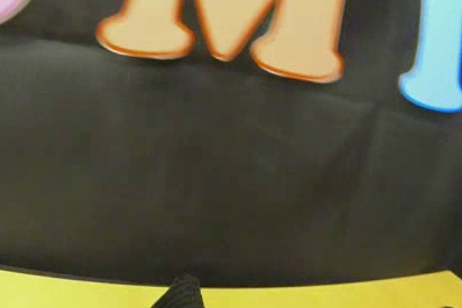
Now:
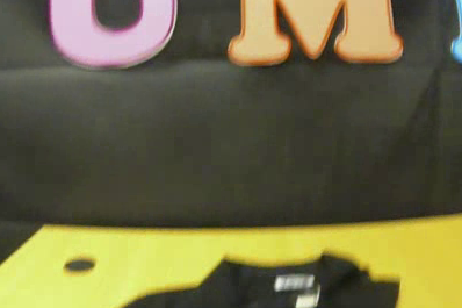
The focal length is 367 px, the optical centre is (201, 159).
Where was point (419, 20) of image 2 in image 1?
[370, 39]
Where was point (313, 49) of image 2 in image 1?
[223, 49]
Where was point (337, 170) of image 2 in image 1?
[218, 215]
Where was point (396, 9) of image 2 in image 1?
[346, 19]
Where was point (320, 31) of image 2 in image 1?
[238, 27]
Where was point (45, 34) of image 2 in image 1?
out of view
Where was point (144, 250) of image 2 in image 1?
out of view
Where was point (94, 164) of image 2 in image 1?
out of view
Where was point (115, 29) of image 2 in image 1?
out of view
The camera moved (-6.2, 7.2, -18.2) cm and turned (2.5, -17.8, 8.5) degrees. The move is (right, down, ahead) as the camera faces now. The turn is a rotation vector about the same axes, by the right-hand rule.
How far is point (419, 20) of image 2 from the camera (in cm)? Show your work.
Same point in image 1: (370, 39)
Lens distortion: too large to triangulate
Depth by eye ≈ 57.1 cm
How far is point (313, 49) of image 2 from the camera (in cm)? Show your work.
Same point in image 1: (223, 49)
Lens distortion: too large to triangulate
Depth by eye ≈ 61.5 cm
